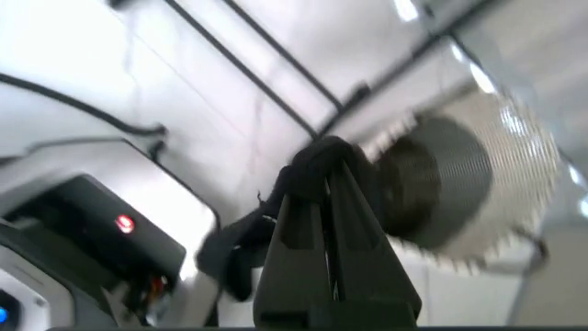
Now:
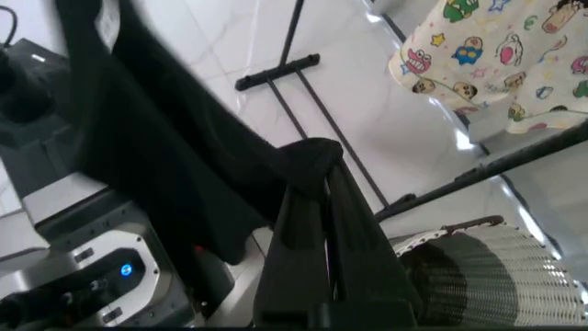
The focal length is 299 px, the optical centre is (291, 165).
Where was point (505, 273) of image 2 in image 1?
[478, 147]
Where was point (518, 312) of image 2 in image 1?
[492, 180]
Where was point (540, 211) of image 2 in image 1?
[493, 66]
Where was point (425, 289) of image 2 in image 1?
[397, 181]
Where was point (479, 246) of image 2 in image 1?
[450, 126]
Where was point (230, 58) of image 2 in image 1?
out of view
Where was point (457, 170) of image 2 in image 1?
[403, 45]
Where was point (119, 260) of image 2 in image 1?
out of view
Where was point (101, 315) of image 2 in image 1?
out of view
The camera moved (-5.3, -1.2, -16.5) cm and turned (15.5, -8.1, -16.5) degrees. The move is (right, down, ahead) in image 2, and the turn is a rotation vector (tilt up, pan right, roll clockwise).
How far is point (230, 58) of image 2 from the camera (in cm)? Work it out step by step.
Same point in image 1: out of view, so can't triangulate
Depth by eye ~ 124.4 cm
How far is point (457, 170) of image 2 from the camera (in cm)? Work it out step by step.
Same point in image 1: (403, 45)
Lens distortion: small
With the camera's turn undone = (403, 45) rotated by (-15.5, 8.1, 16.5) degrees = (465, 168)
Parallax in x = 465 - 457 = 8 px, too small to triangulate
Depth by eye ~ 130.1 cm
